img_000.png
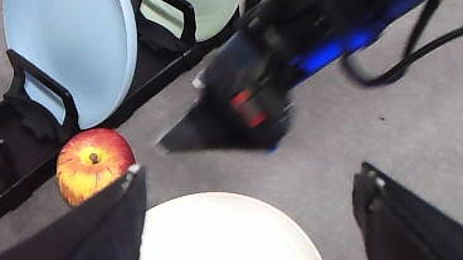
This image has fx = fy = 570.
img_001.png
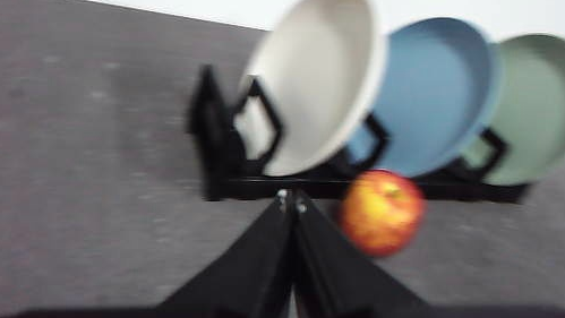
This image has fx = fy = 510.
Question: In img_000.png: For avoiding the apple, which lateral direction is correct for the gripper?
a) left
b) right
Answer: b

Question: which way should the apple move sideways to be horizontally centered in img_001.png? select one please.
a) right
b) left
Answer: b

